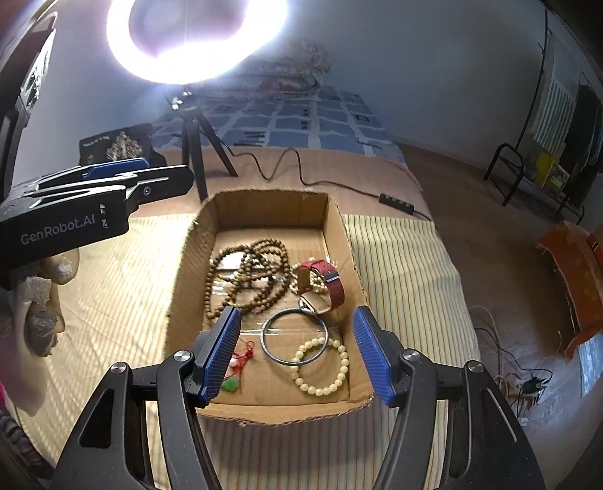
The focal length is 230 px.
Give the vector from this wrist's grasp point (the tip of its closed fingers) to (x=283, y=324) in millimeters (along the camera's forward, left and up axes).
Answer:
(114, 15, -44)

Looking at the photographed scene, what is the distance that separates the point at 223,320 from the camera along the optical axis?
0.327 ft

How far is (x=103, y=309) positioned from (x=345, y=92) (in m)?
1.532

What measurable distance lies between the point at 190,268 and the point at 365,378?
20.6 centimetres

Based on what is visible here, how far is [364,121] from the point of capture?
0.791 meters

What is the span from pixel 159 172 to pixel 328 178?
1.235ft

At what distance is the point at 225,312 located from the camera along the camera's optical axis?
0.107 meters

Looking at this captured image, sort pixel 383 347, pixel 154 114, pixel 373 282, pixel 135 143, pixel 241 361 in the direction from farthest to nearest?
pixel 154 114
pixel 135 143
pixel 373 282
pixel 241 361
pixel 383 347

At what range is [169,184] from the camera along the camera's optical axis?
0.380 feet

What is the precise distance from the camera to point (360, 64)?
42.68 inches

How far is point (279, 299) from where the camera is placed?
26.4cm

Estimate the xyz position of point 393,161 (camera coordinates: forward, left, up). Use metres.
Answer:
(0.529, -0.249, 0.227)

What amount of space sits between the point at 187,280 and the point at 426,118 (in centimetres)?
178.4

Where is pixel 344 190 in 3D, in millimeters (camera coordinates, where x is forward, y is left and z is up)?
(422, -90, 113)

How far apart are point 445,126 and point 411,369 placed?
74.14 inches

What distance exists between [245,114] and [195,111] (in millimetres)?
549

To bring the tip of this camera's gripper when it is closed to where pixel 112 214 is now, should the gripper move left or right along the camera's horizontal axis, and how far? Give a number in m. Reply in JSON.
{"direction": "left", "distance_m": 0.076}

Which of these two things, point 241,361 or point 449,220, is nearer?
point 241,361

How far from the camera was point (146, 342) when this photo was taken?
0.703 ft

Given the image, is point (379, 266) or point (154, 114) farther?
point (154, 114)

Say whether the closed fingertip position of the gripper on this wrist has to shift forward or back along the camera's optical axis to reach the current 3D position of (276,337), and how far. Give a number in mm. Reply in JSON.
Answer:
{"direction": "forward", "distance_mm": 103}

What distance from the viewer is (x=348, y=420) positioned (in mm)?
179

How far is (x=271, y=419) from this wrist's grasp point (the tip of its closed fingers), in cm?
8.9

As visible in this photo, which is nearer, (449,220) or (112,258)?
(112,258)

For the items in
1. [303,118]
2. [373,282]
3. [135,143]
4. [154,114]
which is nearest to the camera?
[373,282]

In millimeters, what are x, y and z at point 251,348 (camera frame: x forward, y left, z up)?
(218, 46, -100)

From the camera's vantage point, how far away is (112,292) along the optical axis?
0.816 feet
